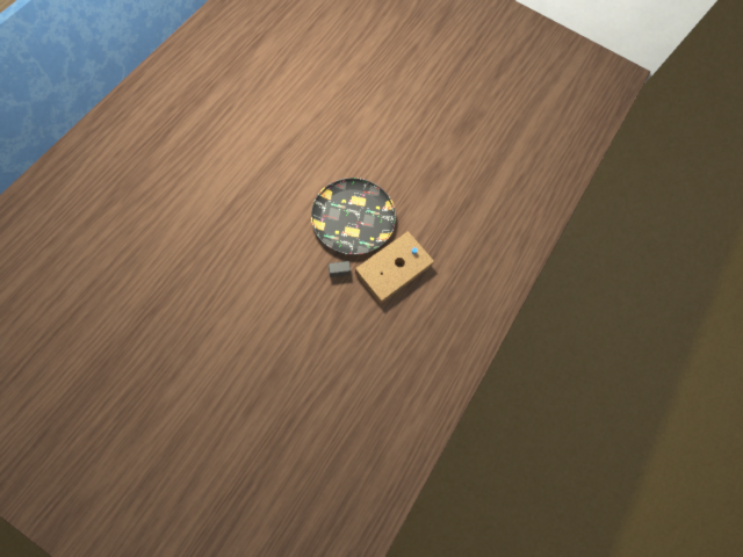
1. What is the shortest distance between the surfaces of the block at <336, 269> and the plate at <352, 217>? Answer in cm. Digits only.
2
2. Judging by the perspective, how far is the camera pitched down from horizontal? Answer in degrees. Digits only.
71
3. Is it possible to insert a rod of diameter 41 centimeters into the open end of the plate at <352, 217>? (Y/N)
N
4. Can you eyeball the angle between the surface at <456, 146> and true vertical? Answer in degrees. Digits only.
90
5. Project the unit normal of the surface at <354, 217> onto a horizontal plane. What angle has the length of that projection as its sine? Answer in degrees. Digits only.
0
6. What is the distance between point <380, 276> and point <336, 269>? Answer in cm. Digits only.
10
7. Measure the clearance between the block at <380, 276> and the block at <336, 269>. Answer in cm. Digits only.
1
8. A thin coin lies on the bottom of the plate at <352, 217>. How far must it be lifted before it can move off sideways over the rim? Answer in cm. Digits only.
2
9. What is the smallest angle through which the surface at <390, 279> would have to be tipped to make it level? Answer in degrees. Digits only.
0
